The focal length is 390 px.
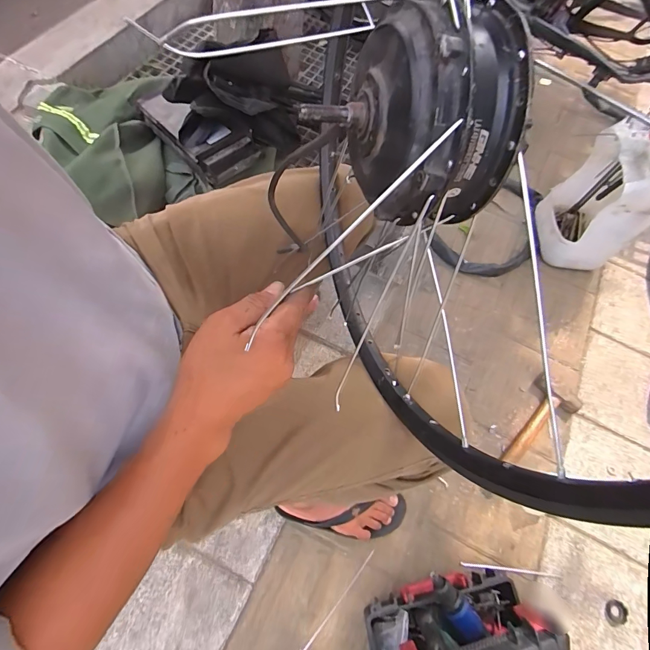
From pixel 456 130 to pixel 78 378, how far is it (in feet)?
0.918

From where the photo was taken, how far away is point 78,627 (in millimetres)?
286

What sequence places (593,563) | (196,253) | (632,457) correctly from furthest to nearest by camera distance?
(632,457), (593,563), (196,253)

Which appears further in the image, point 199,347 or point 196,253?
point 196,253

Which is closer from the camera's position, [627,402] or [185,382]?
[185,382]

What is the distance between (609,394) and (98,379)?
108.3 cm

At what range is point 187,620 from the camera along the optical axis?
0.715 meters

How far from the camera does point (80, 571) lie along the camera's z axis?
28.8 centimetres

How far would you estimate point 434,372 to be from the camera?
1.530ft

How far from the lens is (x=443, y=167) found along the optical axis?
242mm

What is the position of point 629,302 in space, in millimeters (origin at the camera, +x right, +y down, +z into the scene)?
(824, -61, 1036)

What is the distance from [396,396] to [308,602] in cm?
54.7

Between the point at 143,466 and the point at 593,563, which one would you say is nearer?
the point at 143,466

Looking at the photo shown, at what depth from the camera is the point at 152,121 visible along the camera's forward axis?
994 millimetres

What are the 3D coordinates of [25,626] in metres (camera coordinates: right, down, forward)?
(-0.201, 0.202, 0.272)

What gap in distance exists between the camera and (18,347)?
211 millimetres

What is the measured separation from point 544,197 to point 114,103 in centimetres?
123.0

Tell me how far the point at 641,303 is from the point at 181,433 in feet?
3.979

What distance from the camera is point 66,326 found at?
0.248 metres

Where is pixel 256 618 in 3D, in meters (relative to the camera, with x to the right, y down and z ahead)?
(-0.123, 0.534, 0.728)

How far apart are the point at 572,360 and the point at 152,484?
1001 millimetres

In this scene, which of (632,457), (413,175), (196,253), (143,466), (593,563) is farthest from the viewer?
(632,457)

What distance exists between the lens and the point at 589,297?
3.392ft
